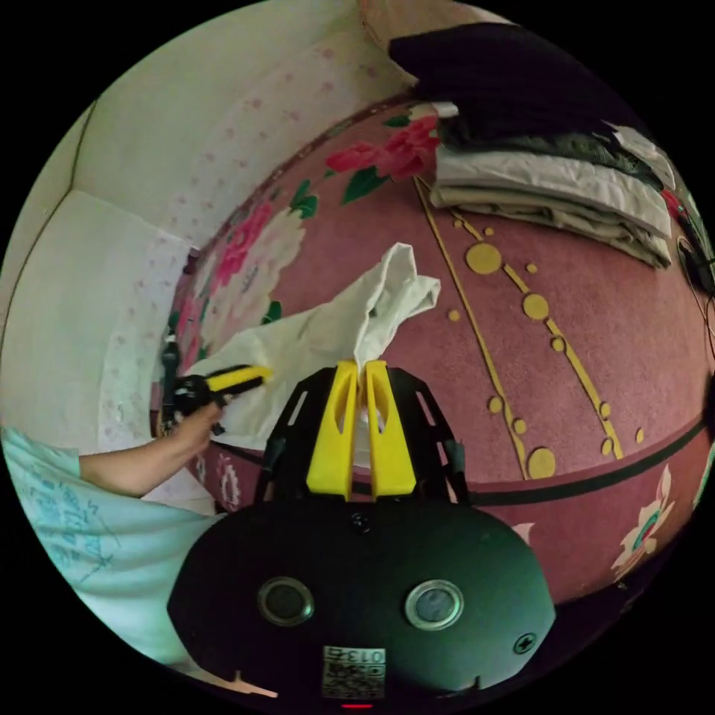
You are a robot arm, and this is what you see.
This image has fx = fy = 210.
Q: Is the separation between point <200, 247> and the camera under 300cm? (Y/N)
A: Y
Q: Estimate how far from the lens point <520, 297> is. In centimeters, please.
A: 21.8cm
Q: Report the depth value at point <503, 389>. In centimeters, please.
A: 21.3cm
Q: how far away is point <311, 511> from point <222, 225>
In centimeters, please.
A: 256.3cm
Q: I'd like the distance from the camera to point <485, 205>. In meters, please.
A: 0.245m
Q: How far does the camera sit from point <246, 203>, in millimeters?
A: 1315mm
